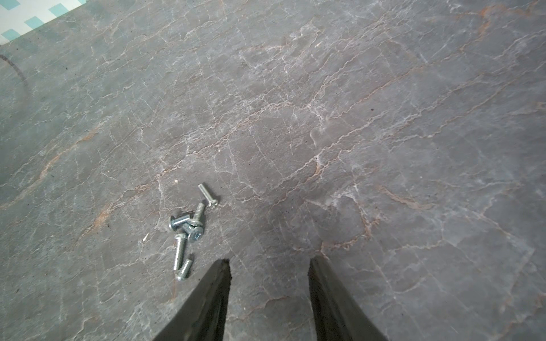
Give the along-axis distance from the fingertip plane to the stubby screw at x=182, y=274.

~0.026 m.

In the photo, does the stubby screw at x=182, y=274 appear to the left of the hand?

Yes.

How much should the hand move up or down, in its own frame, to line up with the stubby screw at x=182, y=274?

Down 0.037 m.

